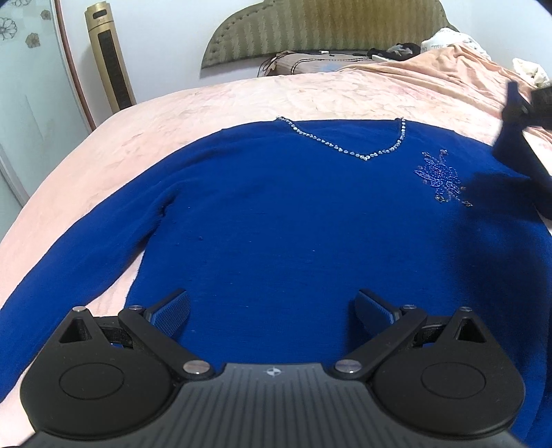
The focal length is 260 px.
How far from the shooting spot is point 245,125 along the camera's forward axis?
1.112ft

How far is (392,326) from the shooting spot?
0.080m

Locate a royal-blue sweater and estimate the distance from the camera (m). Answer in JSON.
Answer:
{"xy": [276, 220], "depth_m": 0.206}

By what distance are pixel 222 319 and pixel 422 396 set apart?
0.409 ft

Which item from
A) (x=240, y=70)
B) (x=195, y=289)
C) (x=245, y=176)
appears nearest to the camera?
(x=195, y=289)

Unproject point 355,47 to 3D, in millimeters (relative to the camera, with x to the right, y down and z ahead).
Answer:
(508, -1115, 1233)

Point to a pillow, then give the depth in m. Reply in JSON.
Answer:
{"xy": [300, 63], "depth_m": 0.941}

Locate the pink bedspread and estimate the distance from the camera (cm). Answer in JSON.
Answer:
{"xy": [193, 107], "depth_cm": 49.2}

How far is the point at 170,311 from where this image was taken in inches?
4.27

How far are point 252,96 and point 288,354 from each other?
19.76 inches

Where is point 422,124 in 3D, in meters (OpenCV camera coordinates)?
(0.227, -0.160, 0.321)

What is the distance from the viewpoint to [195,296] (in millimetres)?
160

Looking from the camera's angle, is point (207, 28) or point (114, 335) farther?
point (207, 28)

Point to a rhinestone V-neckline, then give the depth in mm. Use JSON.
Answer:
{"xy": [366, 156], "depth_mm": 270}

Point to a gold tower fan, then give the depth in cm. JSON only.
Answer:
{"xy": [110, 58], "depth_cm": 80.8}

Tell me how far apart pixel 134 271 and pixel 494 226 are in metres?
0.322

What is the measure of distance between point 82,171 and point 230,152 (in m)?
0.286

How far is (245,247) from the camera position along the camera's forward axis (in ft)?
0.619

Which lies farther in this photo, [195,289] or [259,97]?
[259,97]

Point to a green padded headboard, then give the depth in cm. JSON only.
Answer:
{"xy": [328, 27], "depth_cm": 112.1}

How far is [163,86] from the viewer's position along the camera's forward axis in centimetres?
118.7

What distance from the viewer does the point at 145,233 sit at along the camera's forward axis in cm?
19.8

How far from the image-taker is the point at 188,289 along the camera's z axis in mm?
165
